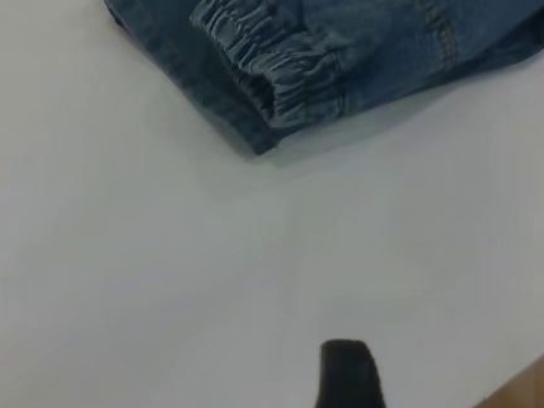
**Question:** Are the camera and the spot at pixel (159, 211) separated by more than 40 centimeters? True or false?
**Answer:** True.

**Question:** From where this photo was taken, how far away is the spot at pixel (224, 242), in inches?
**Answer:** The depth is 19.6 inches.

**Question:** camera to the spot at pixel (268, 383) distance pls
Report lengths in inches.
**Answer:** Estimated at 18.1 inches.

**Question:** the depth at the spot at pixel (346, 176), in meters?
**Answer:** Its depth is about 0.517 meters.

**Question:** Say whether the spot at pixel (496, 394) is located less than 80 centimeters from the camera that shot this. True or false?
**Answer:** True.

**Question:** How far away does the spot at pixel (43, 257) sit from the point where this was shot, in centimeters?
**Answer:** Estimated at 49.4 centimeters.

